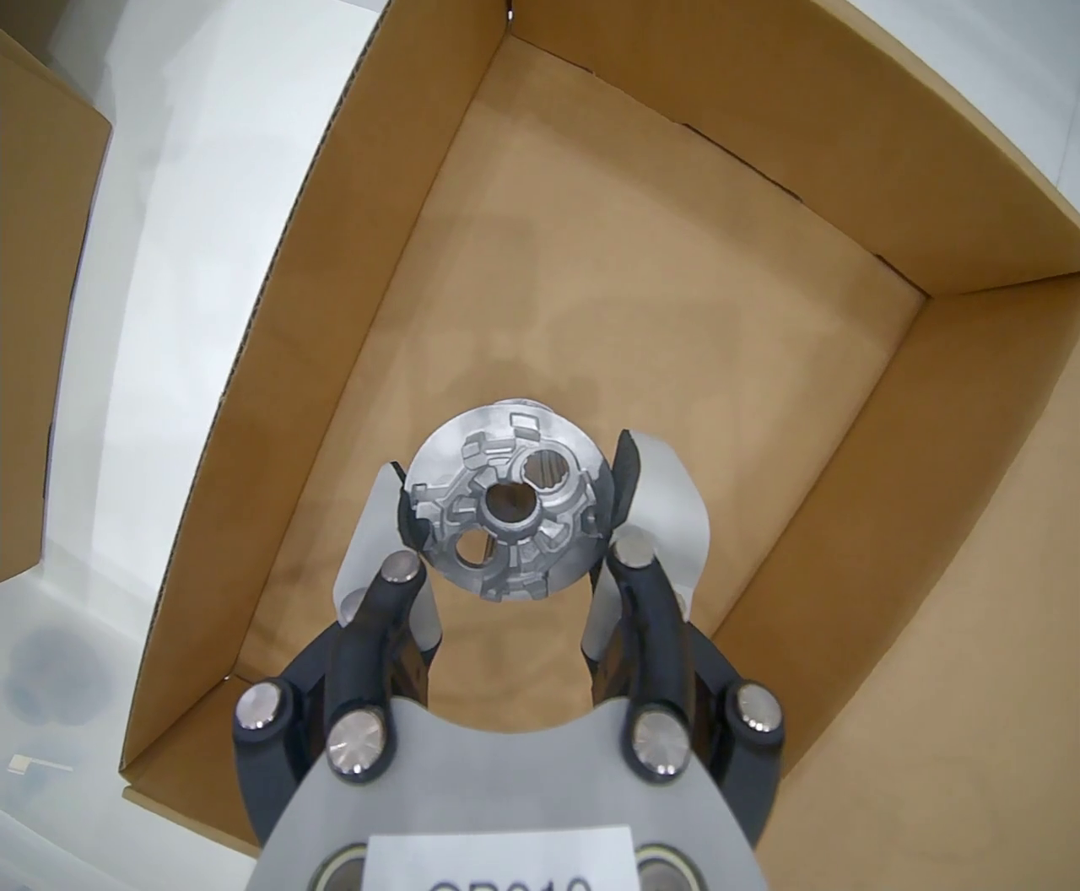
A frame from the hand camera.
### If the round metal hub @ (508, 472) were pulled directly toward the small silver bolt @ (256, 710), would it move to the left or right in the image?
left

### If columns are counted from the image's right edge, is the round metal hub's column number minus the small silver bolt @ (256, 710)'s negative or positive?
negative

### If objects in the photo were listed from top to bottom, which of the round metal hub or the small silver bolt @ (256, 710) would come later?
the small silver bolt

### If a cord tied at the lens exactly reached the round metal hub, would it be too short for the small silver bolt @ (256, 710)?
no

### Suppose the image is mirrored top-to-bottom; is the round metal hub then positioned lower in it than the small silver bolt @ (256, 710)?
yes

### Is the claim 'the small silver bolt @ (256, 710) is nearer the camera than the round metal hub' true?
yes

